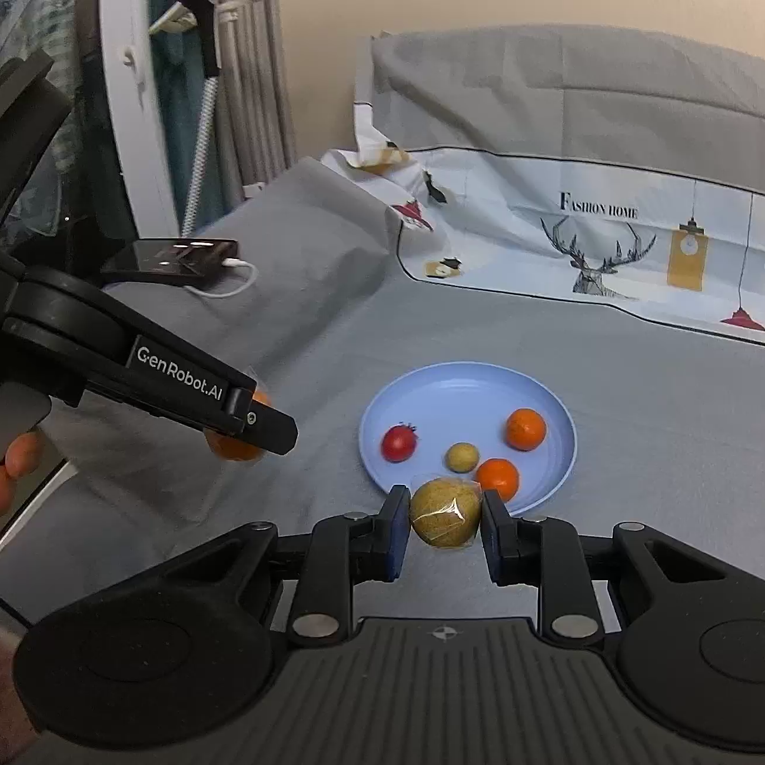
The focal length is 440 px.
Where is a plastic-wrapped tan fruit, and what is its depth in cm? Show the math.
Pixel: (446, 512)
Endpoints: (443, 548), (447, 478)
Size in the image = √((447 - 443)² + (548 - 478)²) = 70 px
Physical size ≈ 2.1 cm
Distance = focal length × physical size / size in the image = 440 × 2.1 / 70 = 13.2 cm
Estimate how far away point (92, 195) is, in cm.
106.5
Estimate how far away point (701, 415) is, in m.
0.426
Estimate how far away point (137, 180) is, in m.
0.822
